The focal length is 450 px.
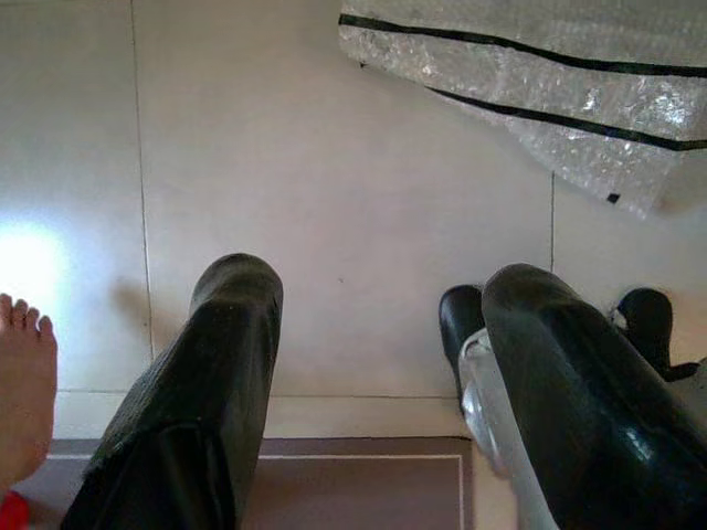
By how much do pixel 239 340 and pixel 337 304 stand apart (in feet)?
1.90

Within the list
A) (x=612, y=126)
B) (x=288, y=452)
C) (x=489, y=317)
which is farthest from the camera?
(x=288, y=452)

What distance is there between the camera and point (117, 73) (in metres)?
0.65

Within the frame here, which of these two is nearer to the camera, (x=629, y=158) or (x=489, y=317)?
(x=489, y=317)

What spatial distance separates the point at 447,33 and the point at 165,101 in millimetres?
404

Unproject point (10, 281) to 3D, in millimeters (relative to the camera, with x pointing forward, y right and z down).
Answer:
(682, -535, 28)

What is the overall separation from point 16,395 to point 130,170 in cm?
32.9

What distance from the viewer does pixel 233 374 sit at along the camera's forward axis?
2.42 inches

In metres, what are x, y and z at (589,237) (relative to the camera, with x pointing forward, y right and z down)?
(0.602, 0.313, -0.034)

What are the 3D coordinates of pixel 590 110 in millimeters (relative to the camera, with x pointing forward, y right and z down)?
(493, 258, -169)

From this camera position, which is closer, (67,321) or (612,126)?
(612,126)

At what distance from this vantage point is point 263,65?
0.62 metres

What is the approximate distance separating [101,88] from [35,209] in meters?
0.21

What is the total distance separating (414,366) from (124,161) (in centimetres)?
51.8

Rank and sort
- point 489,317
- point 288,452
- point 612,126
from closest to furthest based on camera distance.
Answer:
point 489,317
point 612,126
point 288,452

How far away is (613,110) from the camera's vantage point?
1.584 ft

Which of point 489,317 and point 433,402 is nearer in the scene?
point 489,317

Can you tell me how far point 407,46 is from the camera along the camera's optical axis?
534 millimetres

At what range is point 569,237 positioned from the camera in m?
0.60

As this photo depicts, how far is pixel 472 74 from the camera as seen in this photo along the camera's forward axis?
52.6 cm

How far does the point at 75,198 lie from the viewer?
662 mm

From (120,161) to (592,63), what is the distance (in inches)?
24.86

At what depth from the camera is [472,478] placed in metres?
0.64
